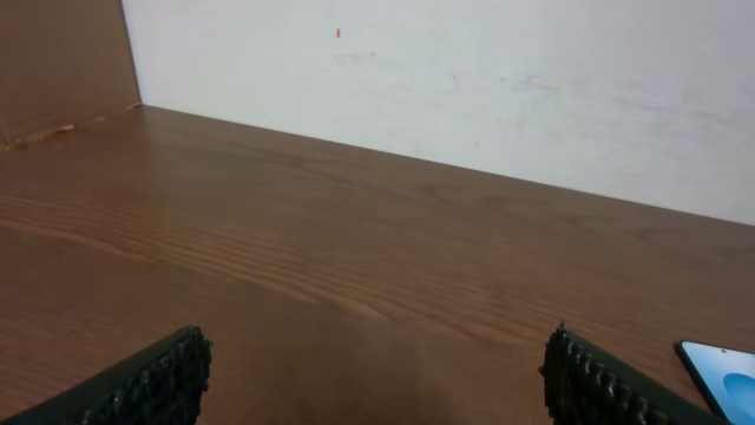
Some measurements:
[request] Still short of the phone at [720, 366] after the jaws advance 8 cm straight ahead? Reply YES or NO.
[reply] YES
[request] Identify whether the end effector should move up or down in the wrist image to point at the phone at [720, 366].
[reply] Down
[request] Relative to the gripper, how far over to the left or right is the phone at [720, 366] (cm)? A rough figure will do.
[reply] Right: 28 cm
